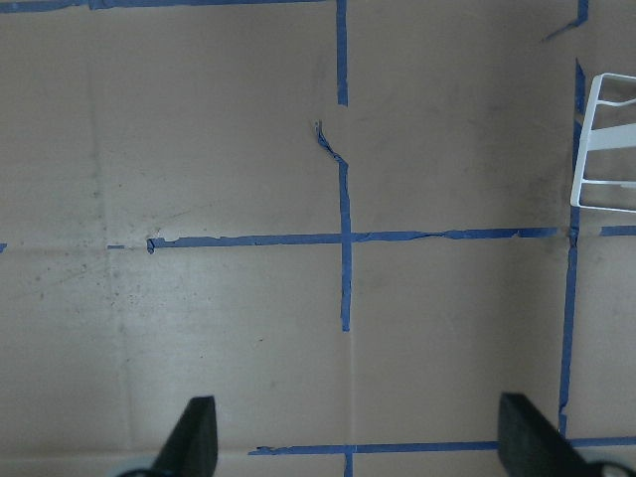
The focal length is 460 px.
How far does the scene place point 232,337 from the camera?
0.50 m

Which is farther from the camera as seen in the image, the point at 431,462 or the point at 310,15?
the point at 431,462

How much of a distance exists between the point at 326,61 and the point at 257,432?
404 mm

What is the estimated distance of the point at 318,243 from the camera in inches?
18.96

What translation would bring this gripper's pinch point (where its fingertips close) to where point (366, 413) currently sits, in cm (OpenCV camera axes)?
(3.6, 13.8, 34.9)

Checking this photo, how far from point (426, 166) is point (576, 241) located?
0.18 meters

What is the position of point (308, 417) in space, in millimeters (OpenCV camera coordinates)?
(-17, 202, 509)

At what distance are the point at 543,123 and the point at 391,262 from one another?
208 mm

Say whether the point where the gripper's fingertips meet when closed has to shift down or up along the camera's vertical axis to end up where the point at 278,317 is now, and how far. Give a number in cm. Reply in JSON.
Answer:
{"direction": "down", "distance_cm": 2.8}

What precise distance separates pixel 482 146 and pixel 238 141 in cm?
24.8

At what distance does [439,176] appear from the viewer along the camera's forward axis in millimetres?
472

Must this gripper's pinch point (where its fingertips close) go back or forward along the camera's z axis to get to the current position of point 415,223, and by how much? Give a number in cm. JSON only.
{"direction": "forward", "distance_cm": 31.9}

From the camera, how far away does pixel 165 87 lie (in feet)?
1.50

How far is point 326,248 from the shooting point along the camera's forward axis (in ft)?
1.58

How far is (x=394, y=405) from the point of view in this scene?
50.8cm

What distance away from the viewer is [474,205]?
1.562 feet

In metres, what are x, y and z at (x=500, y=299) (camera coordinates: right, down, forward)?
(0.189, 0.068, 0.491)

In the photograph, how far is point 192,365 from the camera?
0.50 m

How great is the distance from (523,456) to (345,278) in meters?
0.36

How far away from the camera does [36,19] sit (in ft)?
1.47

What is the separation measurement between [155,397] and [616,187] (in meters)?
0.54

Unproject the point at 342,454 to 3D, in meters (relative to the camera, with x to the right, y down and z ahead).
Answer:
(0.021, 0.246, 0.516)

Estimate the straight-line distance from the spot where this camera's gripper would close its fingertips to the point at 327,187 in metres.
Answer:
0.33

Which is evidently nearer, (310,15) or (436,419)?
(310,15)

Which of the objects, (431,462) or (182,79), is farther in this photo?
(431,462)
